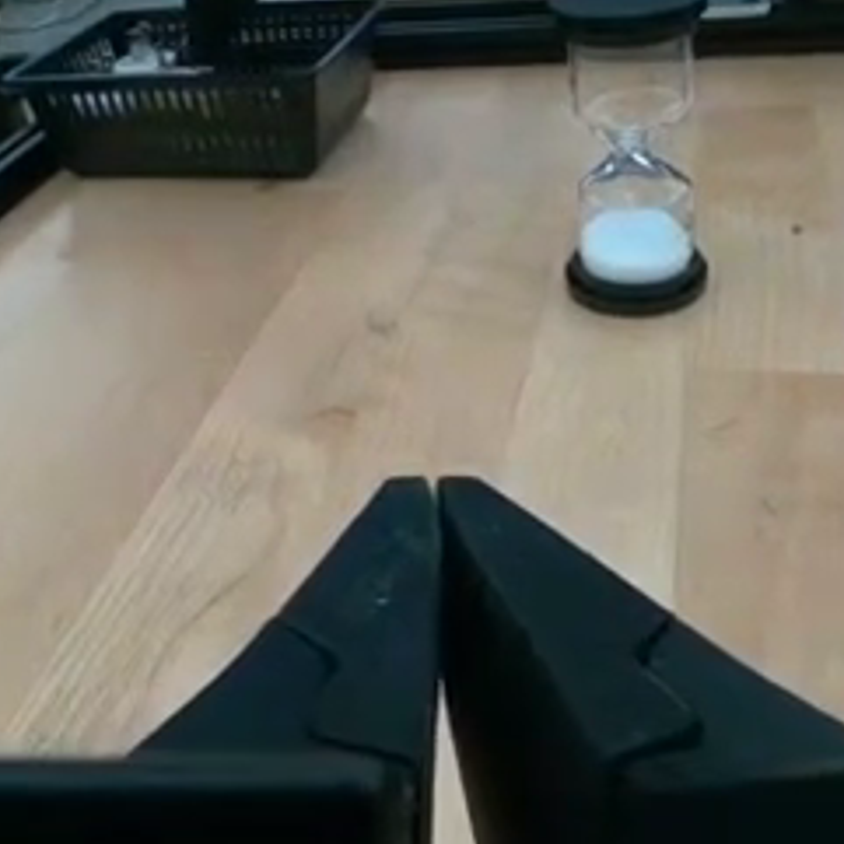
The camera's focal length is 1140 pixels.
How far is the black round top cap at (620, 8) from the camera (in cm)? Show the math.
True span ≈ 4.4 cm
Edges: (551, 8), (705, 8)
Span in the image = 705 - 551 = 154 px
Distance from the camera = focal length · true span / span in the image = 1140 · 4.4 / 154 = 32.6 cm
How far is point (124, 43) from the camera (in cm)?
58.6
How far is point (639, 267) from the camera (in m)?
0.37
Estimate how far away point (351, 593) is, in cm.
8.0
